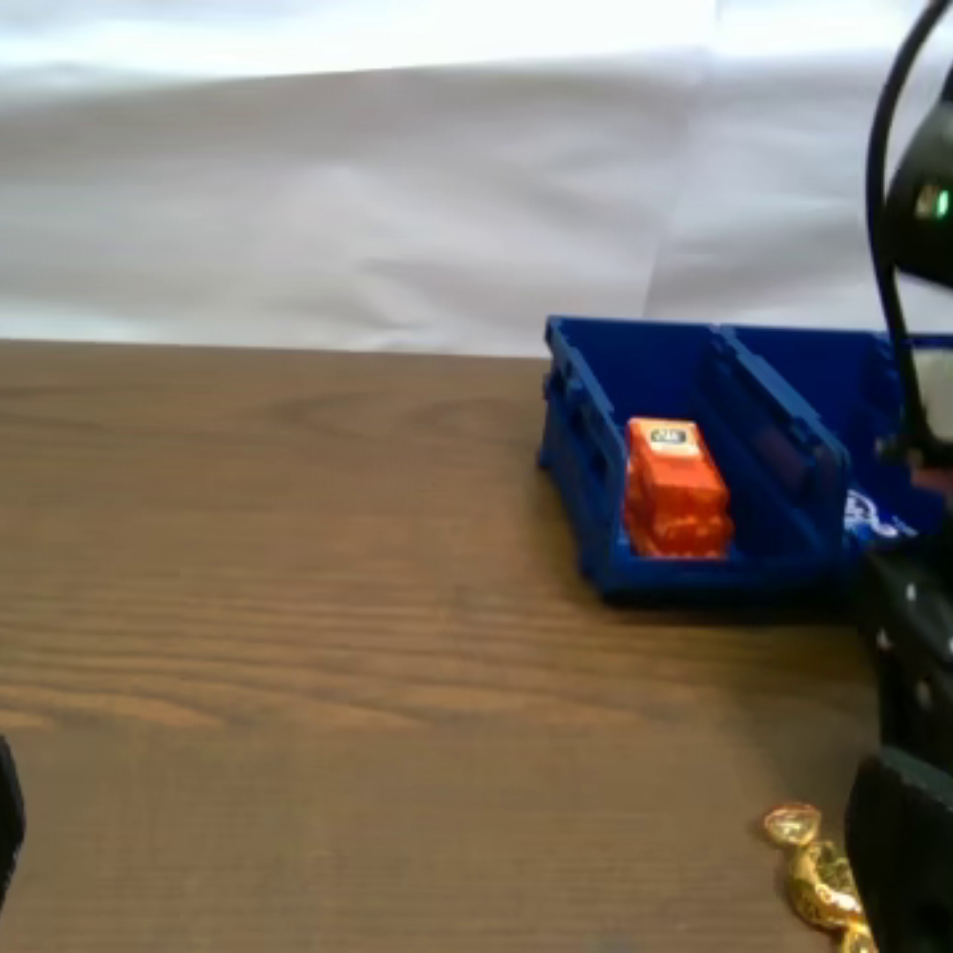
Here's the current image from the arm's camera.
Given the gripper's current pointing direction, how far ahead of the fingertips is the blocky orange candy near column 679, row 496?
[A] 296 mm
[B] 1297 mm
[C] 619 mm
[A] 296 mm
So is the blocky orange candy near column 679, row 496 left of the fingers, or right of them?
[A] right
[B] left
[A] right
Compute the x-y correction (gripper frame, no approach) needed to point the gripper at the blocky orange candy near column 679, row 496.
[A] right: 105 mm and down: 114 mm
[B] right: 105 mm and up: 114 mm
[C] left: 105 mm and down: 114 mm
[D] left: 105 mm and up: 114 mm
[A] right: 105 mm and down: 114 mm
